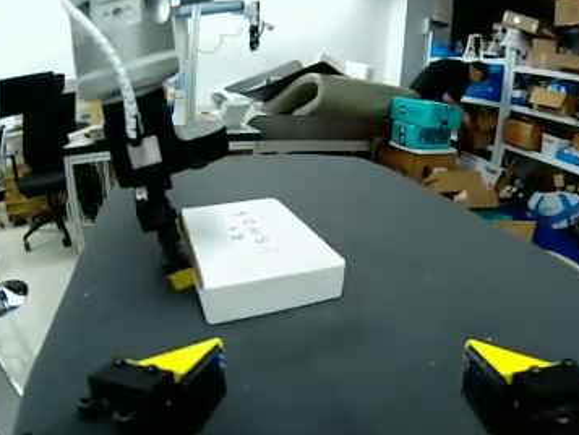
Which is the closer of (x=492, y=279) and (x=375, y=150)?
(x=492, y=279)

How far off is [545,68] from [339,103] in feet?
5.63

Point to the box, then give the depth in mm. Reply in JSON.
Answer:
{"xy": [268, 258], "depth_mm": 335}

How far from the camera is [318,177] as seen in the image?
0.81 meters

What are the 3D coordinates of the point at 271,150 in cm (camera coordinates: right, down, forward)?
(-12.2, -44.1, 221.6)

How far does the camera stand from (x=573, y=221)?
5.822 ft

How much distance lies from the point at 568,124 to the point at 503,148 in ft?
2.29

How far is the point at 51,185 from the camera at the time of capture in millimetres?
1838

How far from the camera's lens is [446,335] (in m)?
0.29

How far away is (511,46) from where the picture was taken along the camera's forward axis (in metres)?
2.12

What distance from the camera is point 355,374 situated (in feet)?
0.83

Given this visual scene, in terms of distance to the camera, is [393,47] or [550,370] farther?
[393,47]

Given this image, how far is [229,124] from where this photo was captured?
5.946 feet

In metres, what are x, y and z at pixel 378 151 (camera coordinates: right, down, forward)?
(0.624, -0.466, 2.316)

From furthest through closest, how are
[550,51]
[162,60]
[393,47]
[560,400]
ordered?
1. [393,47]
2. [550,51]
3. [162,60]
4. [560,400]

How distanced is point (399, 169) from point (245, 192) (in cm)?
171.5

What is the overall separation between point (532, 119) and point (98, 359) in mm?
3142

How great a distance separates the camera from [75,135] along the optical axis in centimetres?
147.0
